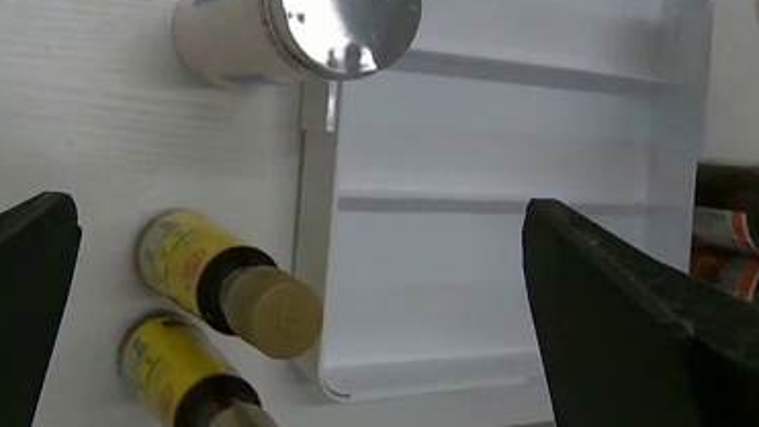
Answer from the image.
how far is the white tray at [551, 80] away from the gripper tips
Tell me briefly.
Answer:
The white tray at [551, 80] is 39.3cm away.
